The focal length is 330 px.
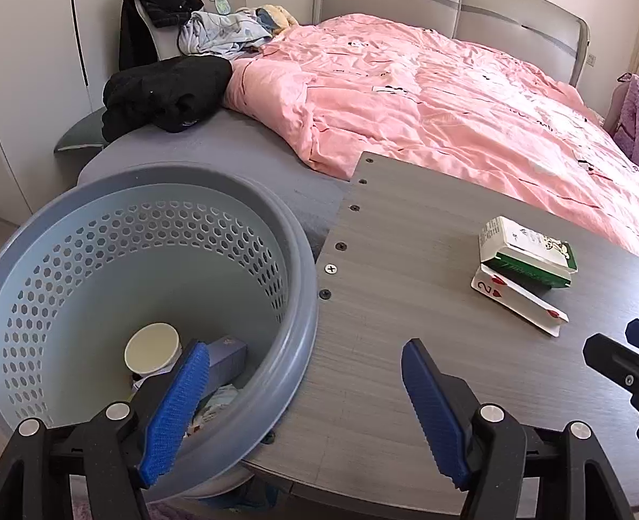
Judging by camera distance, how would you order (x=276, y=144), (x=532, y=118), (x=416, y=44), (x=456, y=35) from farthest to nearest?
(x=456, y=35), (x=416, y=44), (x=532, y=118), (x=276, y=144)

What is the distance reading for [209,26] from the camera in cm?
120.6

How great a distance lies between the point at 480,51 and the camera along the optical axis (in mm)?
1518

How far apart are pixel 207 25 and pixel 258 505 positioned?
1.750 meters

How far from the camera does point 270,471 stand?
138 mm

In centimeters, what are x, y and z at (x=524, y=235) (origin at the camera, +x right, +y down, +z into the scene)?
(17.1, -2.1, 23.7)

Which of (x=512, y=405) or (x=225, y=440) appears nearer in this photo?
(x=225, y=440)

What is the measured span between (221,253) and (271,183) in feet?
0.798

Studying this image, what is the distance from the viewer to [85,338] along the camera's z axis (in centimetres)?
27.7

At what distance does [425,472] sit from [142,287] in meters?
0.319

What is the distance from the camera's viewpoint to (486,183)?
1.615ft

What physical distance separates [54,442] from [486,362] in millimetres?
222

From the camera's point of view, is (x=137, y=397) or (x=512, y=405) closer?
(x=137, y=397)

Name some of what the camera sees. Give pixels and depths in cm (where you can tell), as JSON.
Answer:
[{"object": "lilac box", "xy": [231, 354]}, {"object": "paper cup", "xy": [152, 348], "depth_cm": 32.3}, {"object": "grey table", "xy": [411, 278], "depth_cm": 22.9}, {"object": "blue-grey perforated basket", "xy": [35, 278], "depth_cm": 21.2}]

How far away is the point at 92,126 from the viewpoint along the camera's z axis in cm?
100.8

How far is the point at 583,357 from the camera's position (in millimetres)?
190

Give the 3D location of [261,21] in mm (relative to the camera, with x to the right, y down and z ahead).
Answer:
(-275, -1191, 1320)

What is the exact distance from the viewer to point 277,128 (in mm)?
582
